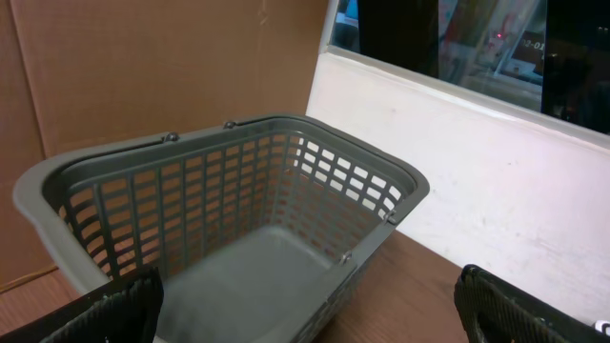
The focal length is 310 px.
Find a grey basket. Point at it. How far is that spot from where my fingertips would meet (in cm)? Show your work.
Where the fingertips would meet: pixel (304, 281), depth ≈ 9.5 cm
Grey basket: pixel (214, 201), depth ≈ 51.0 cm
Forward = object depth − fingertip depth = 51.0 − 9.5 = 41.5 cm
Right of the fingertips ≈ -15.2 cm
Down from the fingertips ≈ 1.5 cm
Total distance = √(forward² + right² + down²) = √(41.5² + (-15.2)² + 1.5²) = 44.2 cm
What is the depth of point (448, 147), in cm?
68.5
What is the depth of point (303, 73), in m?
0.803
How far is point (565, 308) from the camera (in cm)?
62.6
